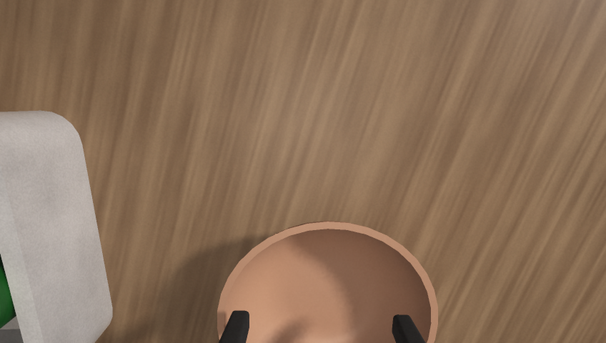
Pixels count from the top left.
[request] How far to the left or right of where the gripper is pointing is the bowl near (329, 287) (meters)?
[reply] From here, 0.005 meters right.
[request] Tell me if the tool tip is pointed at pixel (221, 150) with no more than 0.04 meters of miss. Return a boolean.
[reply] False
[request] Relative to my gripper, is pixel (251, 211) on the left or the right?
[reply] Left, no doubt.
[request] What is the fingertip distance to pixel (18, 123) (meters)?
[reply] Estimated at 0.137 meters.
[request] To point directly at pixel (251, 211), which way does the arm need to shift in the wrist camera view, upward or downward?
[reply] Looks like up.
